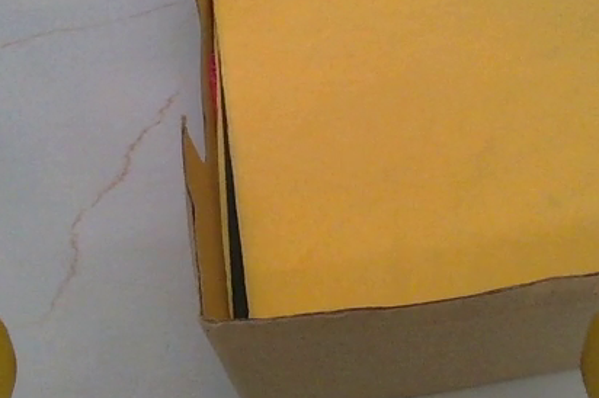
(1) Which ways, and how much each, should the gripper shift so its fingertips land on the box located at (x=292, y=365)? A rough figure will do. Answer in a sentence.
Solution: The TCP reaches the box located at (x=292, y=365) after a tool-frame translation of 0 cm to the left, 2 cm down and 2 cm forward.
